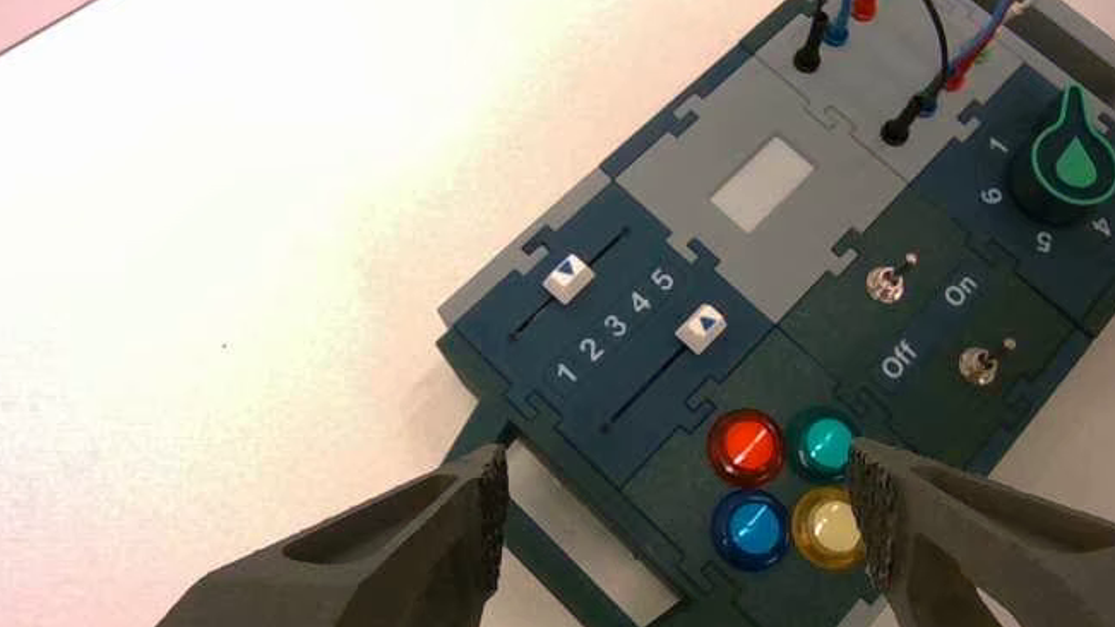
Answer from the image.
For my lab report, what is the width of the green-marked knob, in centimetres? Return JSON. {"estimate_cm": 4.5}
